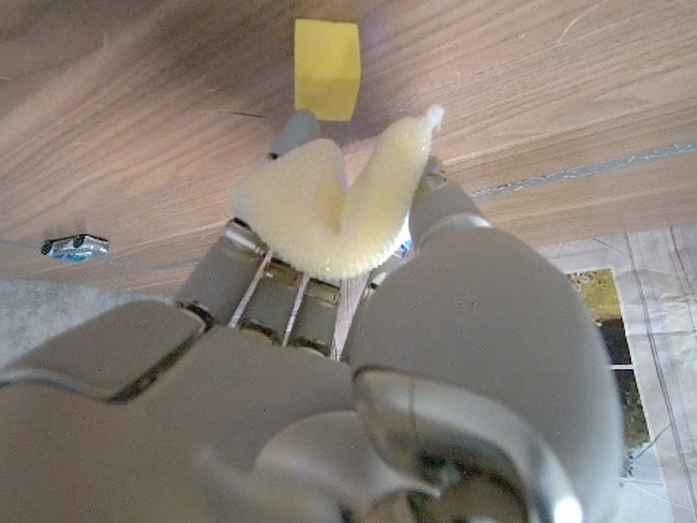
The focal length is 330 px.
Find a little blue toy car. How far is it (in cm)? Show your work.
Location: (76, 246)
Edges: (42, 254), (108, 243)
Apparent size = sqrt((108 - 42)**2 + (254 - 243)**2) = 67 px
Actual size ~ 7.2 cm
Depth = focal length * actual size / apparent size = 330 * 7.2 / 67 = 35.5 cm
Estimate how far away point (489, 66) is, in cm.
16.1
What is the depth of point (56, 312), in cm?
59.3
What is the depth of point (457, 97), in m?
0.18
